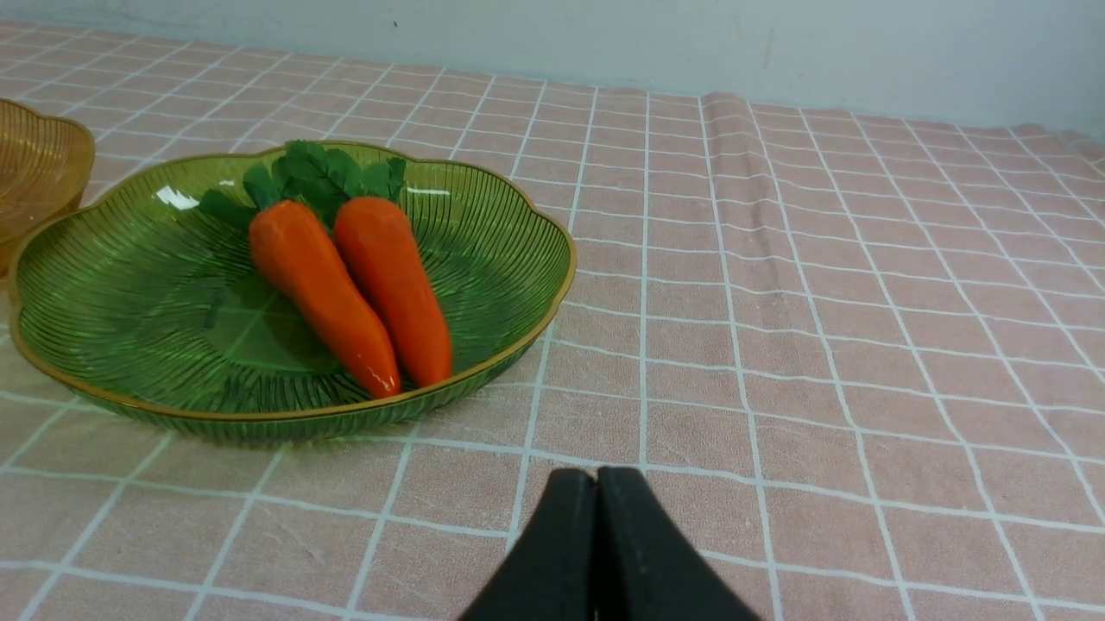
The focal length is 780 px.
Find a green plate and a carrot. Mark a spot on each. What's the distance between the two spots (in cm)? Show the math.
Green plate: at (155, 324), depth ≈ 37.5 cm
Carrot: at (293, 253), depth ≈ 36.9 cm
Difference across the image ≈ 7.6 cm
Depth difference = 37.5 − 36.9 = 0.6 cm
Straight-line distance = √(difference across the image² + depth difference²) = √(7.6² + 0.6²) = 7.6 cm
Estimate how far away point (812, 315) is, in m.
0.44
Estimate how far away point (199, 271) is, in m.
0.41
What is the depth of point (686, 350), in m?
0.40
